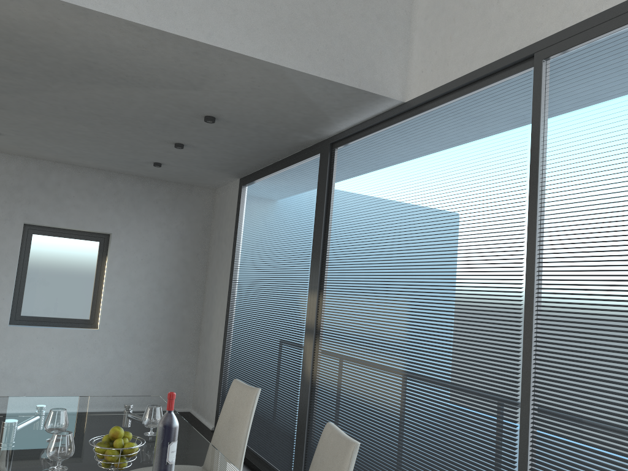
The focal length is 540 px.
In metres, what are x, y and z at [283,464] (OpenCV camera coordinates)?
(-0.23, 1.76, 4.18)

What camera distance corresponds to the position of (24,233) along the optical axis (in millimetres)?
5984

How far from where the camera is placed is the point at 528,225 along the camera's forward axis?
2.40m

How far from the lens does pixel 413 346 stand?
304 cm

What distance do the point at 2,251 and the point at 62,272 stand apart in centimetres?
67

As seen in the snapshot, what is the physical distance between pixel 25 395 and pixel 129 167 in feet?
8.65

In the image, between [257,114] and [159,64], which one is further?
[257,114]

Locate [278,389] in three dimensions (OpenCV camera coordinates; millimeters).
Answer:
(-294, 1265, 4460)

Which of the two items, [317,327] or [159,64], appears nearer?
[159,64]

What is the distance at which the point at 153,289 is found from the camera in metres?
6.39

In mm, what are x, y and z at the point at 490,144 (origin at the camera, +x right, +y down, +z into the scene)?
(880, -453, 2704)

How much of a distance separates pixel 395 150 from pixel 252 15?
3.88ft

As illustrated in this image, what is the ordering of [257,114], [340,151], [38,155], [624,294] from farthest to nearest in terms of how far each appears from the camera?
[38,155], [340,151], [257,114], [624,294]

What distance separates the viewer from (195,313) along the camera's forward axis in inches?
260

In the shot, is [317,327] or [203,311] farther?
[203,311]

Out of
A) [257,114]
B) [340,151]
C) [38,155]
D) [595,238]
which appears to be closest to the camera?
[595,238]

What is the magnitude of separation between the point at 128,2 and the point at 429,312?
2.19 metres

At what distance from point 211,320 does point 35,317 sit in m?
1.91

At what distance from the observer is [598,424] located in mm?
1998

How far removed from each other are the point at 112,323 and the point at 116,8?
4.33 meters

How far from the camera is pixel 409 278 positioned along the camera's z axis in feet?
10.1

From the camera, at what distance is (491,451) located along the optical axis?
96.6 inches

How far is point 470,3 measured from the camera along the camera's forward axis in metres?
2.94
